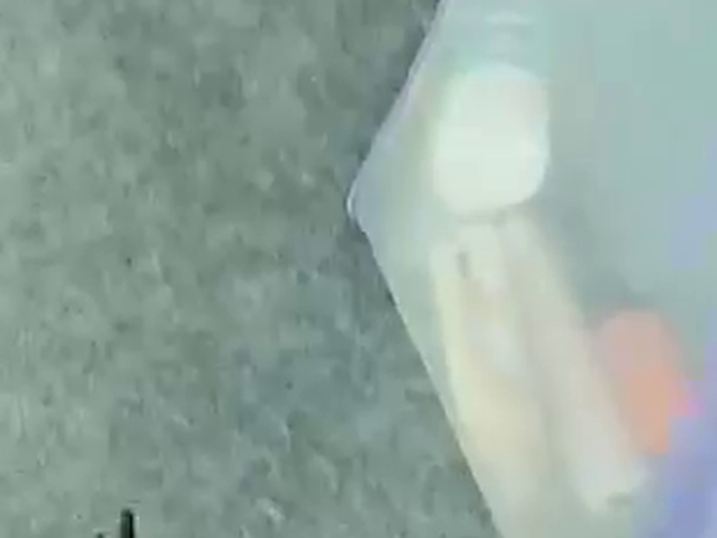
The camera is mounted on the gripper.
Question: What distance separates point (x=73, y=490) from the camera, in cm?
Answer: I'd estimate 25.7 centimeters.

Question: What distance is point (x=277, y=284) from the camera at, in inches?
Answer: I'd estimate 11.0 inches.

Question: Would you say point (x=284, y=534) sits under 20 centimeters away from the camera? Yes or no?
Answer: No.

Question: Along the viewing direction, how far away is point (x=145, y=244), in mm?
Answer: Around 277 millimeters.

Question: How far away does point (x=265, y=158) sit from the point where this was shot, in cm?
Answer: Maybe 28.8 centimeters.

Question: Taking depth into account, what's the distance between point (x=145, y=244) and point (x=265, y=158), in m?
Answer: About 0.040 meters.

